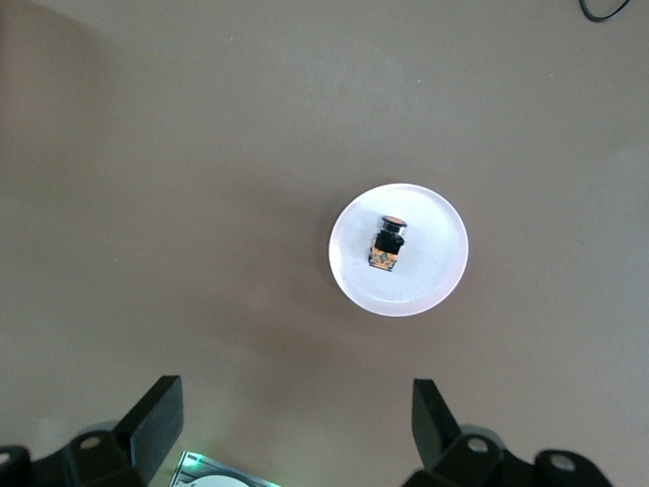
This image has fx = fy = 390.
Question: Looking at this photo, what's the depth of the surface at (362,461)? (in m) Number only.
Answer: 0.638

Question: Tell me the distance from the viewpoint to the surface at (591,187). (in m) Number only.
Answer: 0.508

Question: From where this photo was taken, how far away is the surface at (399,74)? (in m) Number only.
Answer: 0.489

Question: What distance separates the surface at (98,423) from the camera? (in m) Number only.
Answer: 0.654

